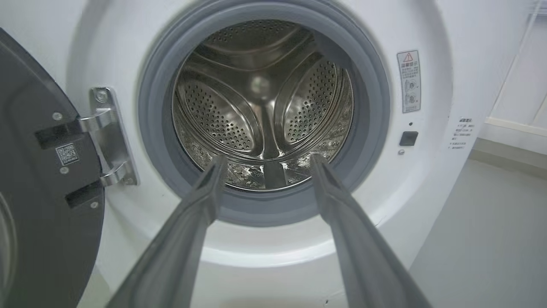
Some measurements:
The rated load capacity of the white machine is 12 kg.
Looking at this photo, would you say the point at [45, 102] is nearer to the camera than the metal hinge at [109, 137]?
yep

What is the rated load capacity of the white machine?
The rated load capacity of the white machine is 12 kg.

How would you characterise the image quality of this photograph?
Slightly hazy and soft

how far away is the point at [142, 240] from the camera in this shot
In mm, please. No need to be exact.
342 mm

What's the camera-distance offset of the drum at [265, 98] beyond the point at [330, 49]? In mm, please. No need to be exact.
399 mm

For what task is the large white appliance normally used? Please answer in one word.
Laundry

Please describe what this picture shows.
A two-fingered gripper is positioned in front of an open, front-loading white washing machine with an empty metal drum.

